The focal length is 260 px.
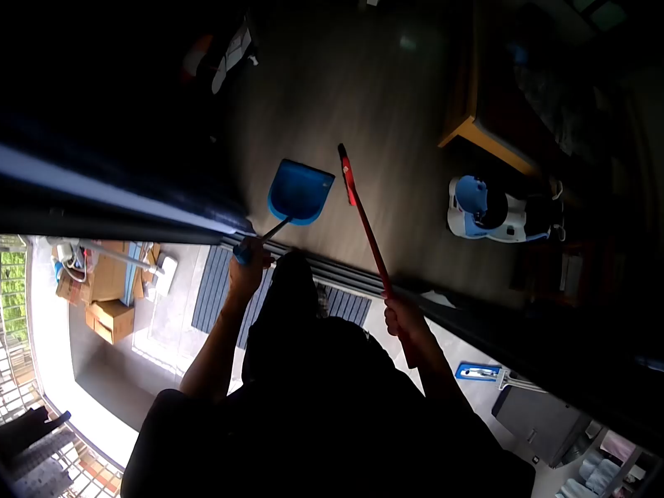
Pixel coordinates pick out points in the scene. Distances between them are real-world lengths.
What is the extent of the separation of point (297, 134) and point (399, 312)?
1292 millimetres

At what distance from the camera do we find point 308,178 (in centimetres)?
105.9

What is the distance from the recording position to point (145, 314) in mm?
1452

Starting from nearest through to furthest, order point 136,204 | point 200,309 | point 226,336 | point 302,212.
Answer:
point 226,336, point 136,204, point 302,212, point 200,309

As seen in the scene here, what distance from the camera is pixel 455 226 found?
1.292m

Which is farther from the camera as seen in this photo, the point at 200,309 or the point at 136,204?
the point at 200,309

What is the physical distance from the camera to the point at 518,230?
1330 millimetres

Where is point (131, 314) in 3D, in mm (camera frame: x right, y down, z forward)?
(-1408, 455, 1344)

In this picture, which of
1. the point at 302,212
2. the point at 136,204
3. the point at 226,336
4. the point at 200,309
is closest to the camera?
the point at 226,336

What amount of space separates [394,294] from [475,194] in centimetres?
93.4

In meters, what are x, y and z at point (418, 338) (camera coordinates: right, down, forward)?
(0.165, 0.172, 0.450)

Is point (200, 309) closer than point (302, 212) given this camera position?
No

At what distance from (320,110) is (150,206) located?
126.3cm

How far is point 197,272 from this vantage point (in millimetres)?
1413

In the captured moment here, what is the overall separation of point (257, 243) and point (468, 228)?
1.185 metres

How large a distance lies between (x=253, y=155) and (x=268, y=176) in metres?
0.151

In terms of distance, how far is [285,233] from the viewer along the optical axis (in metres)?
1.352

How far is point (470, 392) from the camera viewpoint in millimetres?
1517

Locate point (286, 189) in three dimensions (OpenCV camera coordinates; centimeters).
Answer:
(-19.0, -25.0, 104.8)

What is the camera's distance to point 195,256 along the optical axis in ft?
4.599

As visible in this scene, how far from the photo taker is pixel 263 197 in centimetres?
140.0

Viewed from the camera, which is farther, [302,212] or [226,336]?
[302,212]

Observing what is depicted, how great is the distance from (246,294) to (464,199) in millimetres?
1113
